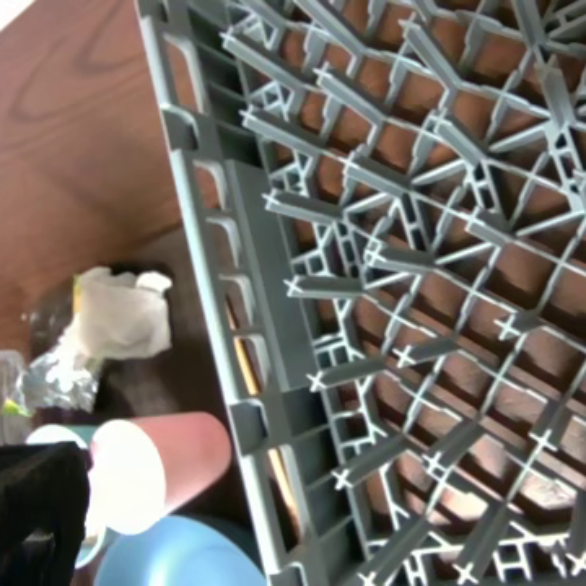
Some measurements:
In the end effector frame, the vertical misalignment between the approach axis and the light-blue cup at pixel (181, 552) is 0.304 m down.
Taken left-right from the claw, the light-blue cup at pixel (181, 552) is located 0.151 m to the left.
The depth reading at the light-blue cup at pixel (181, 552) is 0.431 m.
